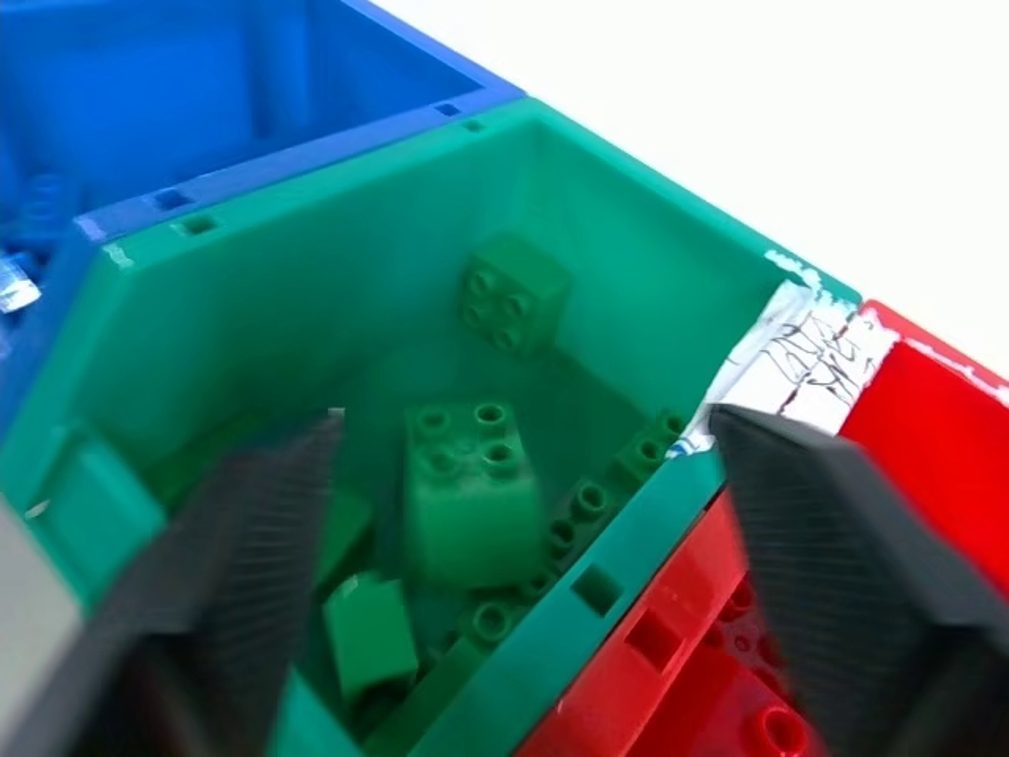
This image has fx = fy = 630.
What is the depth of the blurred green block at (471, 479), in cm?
17.3
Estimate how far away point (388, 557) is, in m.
0.171
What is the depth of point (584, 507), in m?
0.172
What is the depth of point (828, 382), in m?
0.148
